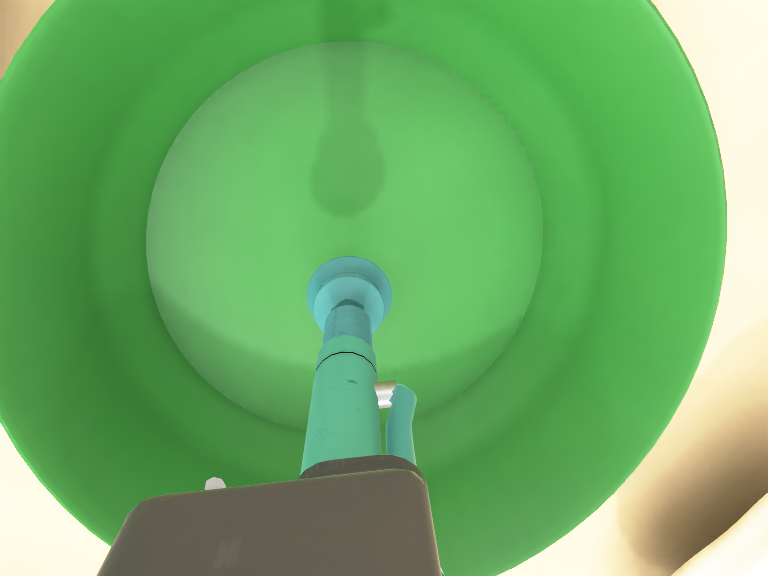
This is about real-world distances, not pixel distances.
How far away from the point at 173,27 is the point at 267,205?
0.080 m

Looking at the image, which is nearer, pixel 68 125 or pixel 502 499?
pixel 68 125

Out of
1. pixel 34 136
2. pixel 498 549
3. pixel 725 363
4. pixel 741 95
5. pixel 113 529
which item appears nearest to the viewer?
pixel 34 136

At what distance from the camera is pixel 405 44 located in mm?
249

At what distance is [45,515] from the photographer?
1.133 feet

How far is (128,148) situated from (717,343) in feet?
0.996

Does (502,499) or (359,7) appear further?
(502,499)

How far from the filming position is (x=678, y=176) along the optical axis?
0.741ft

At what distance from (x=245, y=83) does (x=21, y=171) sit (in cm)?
9.4

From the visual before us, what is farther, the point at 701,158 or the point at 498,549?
the point at 498,549

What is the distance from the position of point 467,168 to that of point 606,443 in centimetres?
13.4

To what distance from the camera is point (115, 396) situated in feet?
0.776

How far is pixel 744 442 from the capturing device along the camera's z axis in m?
0.344

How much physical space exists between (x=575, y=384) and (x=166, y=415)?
0.599 ft

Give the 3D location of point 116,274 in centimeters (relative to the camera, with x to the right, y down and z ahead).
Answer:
(-10.9, -0.5, 24.3)

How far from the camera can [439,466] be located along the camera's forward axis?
288mm

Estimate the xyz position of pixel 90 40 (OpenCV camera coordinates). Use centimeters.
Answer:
(-8.7, -7.4, 17.8)

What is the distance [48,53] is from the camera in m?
0.168

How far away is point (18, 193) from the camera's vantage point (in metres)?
0.186

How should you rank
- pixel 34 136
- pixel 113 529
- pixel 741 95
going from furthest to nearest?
pixel 741 95, pixel 113 529, pixel 34 136

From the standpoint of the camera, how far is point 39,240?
20.1 cm

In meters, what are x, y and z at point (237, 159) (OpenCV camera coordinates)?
(-0.062, -0.054, 0.251)

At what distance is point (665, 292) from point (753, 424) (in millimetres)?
155
